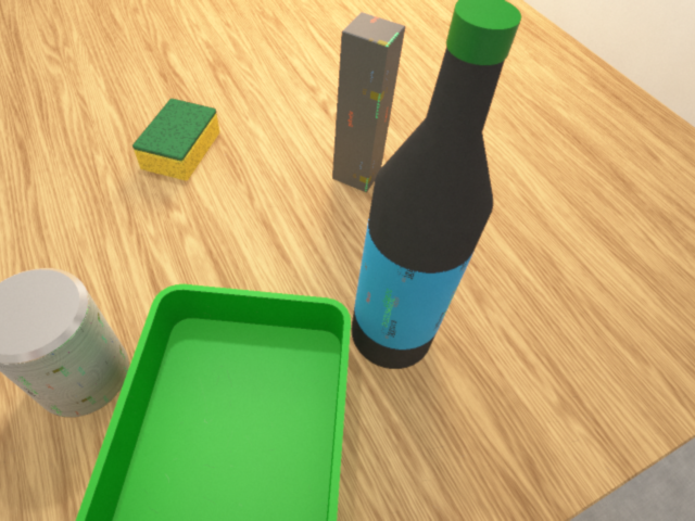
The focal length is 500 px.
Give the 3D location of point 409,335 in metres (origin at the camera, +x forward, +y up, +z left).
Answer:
(0.392, -0.059, -0.049)

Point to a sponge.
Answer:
(177, 139)

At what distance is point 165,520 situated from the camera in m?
0.357

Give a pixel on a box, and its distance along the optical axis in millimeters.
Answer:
(365,98), 474 millimeters

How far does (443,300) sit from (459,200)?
0.328ft

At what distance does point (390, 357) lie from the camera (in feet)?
1.395

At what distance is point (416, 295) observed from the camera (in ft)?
1.130

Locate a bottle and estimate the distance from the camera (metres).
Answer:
(432,195), 0.281 metres

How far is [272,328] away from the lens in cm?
45.5

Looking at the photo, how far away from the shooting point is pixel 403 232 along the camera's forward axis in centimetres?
29.9

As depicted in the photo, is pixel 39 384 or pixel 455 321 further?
pixel 455 321

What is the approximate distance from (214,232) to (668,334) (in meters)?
0.461

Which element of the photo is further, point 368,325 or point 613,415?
point 613,415

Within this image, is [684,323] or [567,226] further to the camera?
[567,226]

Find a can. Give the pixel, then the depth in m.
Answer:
[50,341], 0.318 m

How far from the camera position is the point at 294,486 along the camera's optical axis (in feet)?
1.237

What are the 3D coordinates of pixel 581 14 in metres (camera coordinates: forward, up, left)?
(0.780, 0.382, -0.363)

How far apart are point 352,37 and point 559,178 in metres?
0.320

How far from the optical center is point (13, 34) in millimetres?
705

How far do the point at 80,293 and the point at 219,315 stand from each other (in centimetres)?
12.9

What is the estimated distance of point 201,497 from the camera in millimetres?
368
